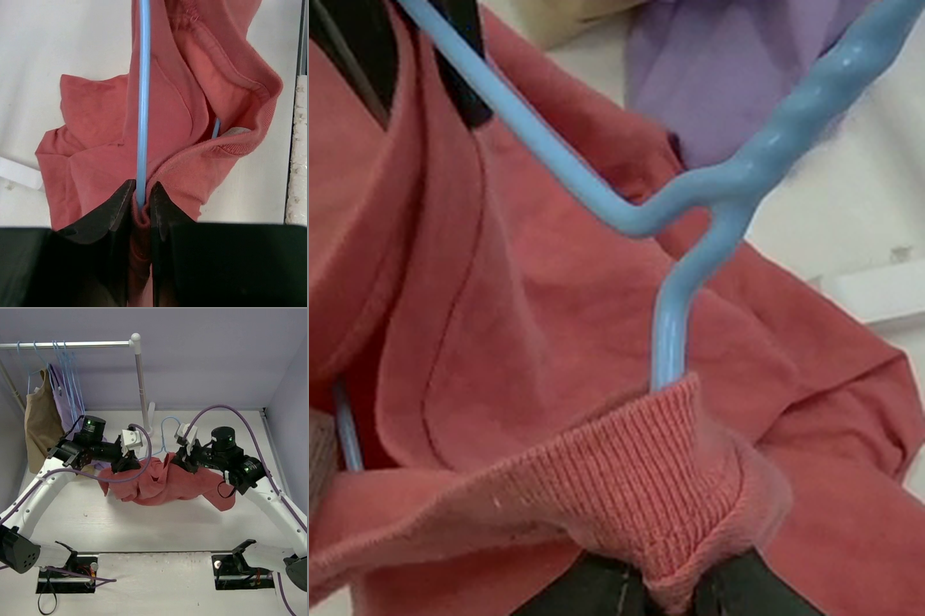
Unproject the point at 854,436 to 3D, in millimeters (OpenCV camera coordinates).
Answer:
(110, 60, 414)

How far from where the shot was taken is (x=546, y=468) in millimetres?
109

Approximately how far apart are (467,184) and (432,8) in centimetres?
3.4

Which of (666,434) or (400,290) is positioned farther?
(400,290)

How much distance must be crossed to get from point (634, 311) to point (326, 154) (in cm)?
23.5

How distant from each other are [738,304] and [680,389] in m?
0.330

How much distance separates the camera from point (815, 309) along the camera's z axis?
43.6cm

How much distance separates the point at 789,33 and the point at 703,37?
0.052 metres

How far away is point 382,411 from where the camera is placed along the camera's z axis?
19.2cm

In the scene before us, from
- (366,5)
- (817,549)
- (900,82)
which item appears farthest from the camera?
(900,82)

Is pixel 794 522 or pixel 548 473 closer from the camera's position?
pixel 548 473

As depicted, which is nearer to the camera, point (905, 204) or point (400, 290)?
point (400, 290)

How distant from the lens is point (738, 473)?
11.4cm

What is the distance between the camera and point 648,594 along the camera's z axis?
4.14 inches

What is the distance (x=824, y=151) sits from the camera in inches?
20.29

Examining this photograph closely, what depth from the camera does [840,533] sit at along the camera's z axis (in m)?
0.389

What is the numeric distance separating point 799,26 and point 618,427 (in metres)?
0.414

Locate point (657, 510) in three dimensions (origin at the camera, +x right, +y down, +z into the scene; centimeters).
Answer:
(0.5, 2.4, 10.5)

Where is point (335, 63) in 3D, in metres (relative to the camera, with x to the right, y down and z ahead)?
(-0.053, -0.046, 0.180)

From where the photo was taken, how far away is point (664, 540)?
105 mm

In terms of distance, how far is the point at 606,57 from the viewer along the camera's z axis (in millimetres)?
530

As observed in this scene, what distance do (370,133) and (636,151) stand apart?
0.919 feet

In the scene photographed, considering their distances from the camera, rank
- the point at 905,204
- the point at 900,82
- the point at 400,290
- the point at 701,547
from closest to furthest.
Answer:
the point at 701,547
the point at 400,290
the point at 905,204
the point at 900,82
